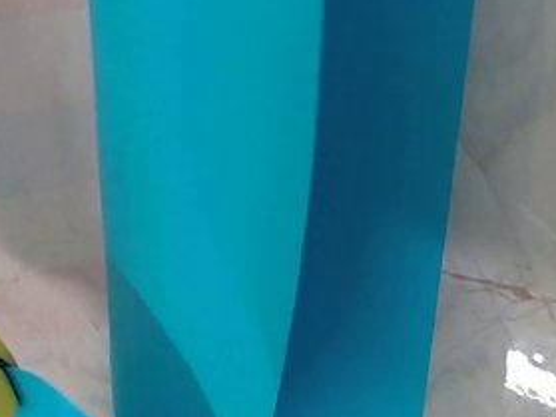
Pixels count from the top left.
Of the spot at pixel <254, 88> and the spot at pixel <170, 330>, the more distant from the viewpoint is the spot at pixel <170, 330>.
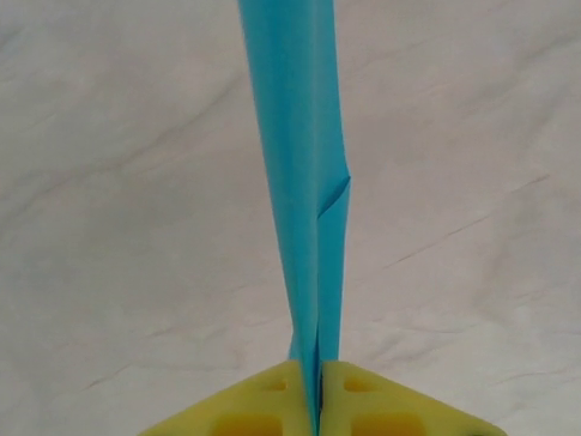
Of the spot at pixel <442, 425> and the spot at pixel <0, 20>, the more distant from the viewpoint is the spot at pixel <0, 20>.
